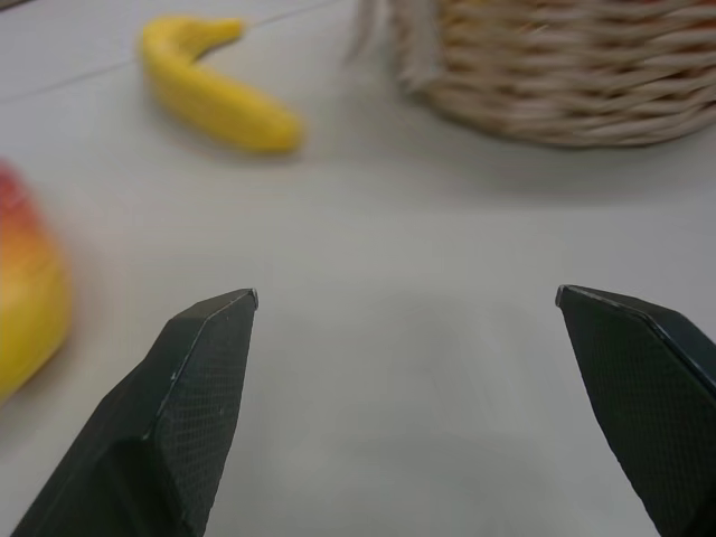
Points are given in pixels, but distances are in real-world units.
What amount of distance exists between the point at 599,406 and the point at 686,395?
0.086 ft

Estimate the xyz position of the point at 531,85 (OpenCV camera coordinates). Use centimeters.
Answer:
(7.7, -8.2, 19.4)

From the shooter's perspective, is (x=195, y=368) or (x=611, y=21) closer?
(x=195, y=368)

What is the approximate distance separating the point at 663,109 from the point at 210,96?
212 millimetres

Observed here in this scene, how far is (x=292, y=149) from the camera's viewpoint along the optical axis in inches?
8.98

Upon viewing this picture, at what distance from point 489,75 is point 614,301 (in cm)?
15.4

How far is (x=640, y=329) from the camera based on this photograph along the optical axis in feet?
0.239

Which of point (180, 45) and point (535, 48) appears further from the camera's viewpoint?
point (180, 45)

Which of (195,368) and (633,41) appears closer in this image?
(195,368)

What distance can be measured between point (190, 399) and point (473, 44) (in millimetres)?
193

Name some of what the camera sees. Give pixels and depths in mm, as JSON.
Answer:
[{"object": "banana", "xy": [216, 96], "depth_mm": 229}]

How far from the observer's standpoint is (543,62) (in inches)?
7.28

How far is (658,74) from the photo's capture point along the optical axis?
17.0cm

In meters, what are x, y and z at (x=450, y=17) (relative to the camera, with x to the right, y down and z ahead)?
(0.041, -0.113, 0.194)

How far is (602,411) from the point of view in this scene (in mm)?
86

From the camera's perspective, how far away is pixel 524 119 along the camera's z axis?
0.203m

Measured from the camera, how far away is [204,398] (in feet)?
0.227

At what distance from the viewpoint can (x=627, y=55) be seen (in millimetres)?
167
